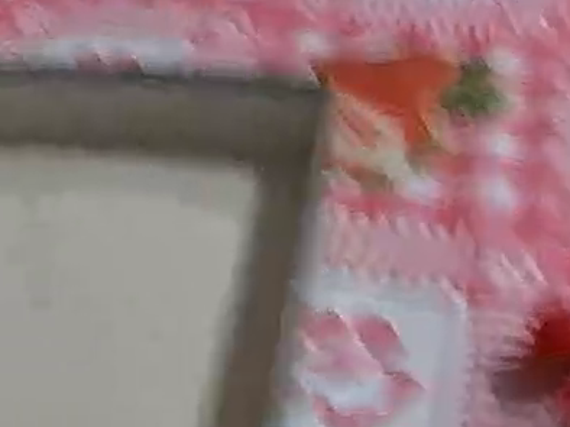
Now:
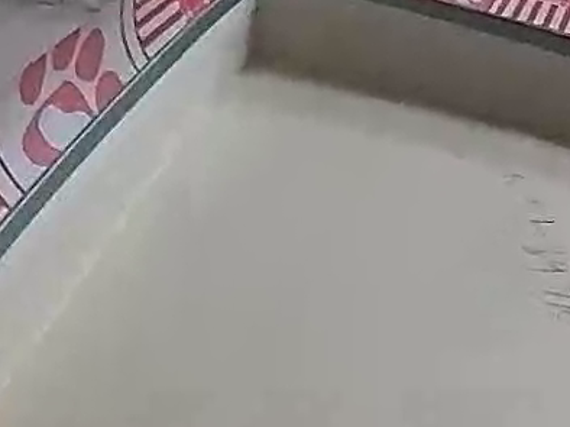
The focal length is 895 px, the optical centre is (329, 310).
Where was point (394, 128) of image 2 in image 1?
out of view
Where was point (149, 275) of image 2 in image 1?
out of view
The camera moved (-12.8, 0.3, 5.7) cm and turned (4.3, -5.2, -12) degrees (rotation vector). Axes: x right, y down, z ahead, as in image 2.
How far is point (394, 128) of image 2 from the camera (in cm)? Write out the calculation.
Same point in image 1: out of view, so can't triangulate
Estimated depth ≈ 27.6 cm
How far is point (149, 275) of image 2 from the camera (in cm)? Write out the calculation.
Same point in image 1: out of view, so can't triangulate
Estimated depth ≈ 22.7 cm
